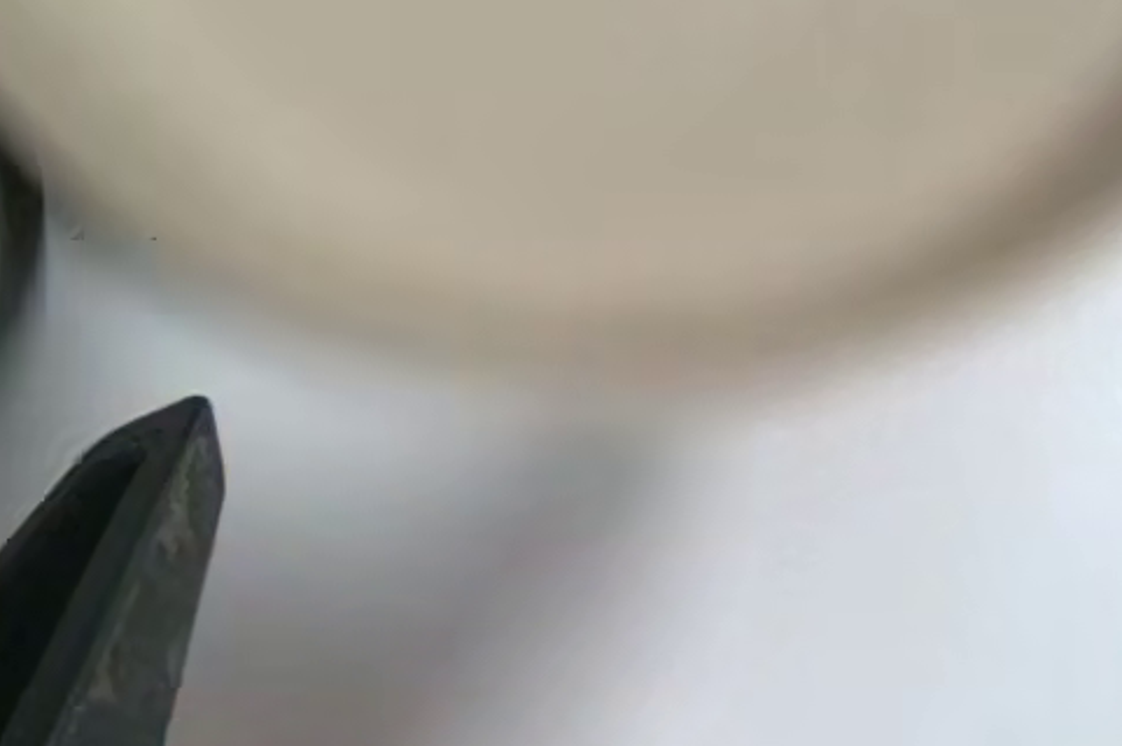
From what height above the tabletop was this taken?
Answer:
approx. 23.2 cm
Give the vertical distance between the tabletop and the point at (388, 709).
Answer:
approx. 0.0 cm
